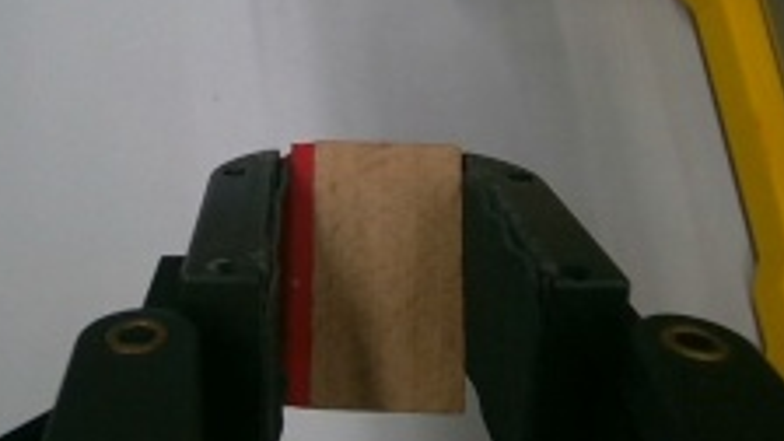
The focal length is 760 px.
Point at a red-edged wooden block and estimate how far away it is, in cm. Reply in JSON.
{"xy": [386, 271], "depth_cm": 8.1}
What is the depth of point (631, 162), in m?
0.23
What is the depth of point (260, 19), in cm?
24.0
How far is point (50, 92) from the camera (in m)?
0.23
